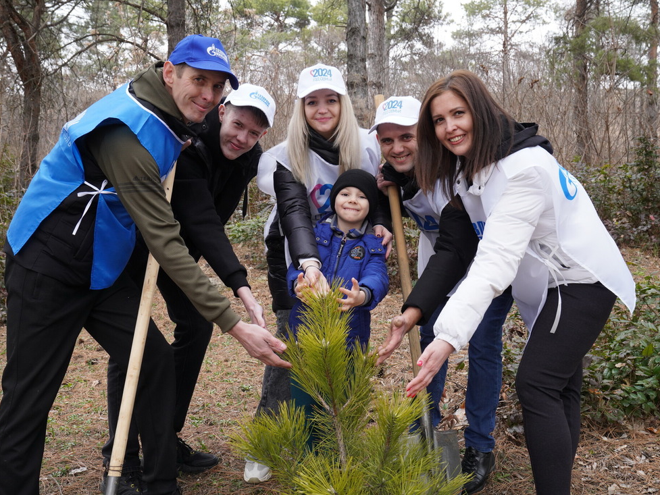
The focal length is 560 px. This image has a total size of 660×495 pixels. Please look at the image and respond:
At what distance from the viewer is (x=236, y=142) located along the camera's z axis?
2.63m

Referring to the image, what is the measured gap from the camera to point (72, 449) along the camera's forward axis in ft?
11.1

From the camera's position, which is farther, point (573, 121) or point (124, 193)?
point (573, 121)

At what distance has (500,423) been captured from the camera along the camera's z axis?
3.35 meters

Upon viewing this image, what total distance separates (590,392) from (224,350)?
3.15m

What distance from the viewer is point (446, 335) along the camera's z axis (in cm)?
187

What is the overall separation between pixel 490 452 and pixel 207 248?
1711 mm

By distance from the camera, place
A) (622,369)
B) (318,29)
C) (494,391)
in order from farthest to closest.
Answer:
(318,29), (622,369), (494,391)

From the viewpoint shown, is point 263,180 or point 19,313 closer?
point 19,313

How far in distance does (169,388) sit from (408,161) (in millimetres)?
1513

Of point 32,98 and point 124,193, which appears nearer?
point 124,193

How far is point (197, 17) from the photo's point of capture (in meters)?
7.61

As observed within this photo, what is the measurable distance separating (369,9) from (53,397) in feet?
38.0

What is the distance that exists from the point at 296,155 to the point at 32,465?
68.7 inches

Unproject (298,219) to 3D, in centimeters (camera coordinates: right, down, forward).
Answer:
(-14, -13, 262)

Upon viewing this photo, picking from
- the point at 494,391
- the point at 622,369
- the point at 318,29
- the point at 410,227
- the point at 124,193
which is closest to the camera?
the point at 124,193

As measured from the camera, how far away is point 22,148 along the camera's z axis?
21.0 ft

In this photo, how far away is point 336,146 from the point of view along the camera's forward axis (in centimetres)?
278

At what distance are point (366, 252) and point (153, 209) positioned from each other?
99 cm

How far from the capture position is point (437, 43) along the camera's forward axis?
17.0 meters

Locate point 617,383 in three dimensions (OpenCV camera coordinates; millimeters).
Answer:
(1657, 788, 3253)

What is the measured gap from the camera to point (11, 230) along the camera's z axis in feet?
7.19

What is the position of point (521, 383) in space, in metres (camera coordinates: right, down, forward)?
(0.68, 0.49, 2.00)
